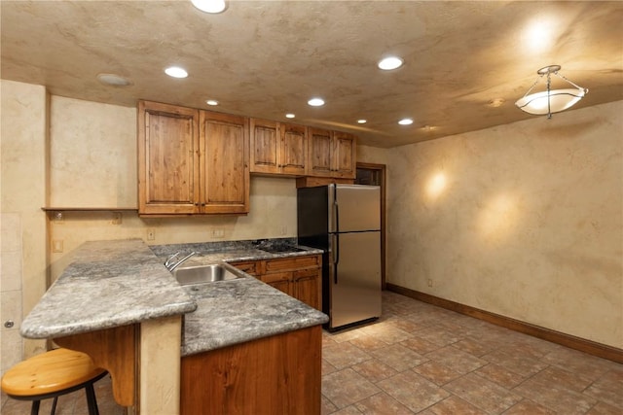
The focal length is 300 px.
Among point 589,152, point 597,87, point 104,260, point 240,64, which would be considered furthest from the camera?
point 589,152

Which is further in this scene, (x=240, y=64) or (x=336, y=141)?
(x=336, y=141)

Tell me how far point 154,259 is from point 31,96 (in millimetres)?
1914

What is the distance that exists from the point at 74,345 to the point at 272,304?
77cm

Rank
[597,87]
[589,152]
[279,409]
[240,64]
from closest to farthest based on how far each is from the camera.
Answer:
[279,409]
[240,64]
[597,87]
[589,152]

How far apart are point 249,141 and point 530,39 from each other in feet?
8.37

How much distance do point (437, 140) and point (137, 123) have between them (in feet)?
12.6

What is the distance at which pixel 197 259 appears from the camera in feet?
9.67

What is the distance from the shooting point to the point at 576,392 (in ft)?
7.80

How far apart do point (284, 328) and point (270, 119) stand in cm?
269

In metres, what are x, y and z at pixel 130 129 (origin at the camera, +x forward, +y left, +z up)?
(3.08, 1.85, 0.80)

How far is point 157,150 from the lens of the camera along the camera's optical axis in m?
2.86

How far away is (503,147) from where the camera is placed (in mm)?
3656

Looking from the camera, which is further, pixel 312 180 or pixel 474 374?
pixel 312 180

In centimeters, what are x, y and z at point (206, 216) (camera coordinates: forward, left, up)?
(346, 120, -10)

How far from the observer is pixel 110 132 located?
2.99 m

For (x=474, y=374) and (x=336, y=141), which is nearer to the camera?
(x=474, y=374)

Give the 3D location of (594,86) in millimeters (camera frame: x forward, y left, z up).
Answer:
(2490, -2339, 999)

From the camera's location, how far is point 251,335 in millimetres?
1153

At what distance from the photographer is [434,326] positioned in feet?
12.0

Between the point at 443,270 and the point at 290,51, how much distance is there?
3.69 meters

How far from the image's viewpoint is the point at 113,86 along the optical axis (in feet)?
8.23

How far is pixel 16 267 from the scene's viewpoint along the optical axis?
2436mm
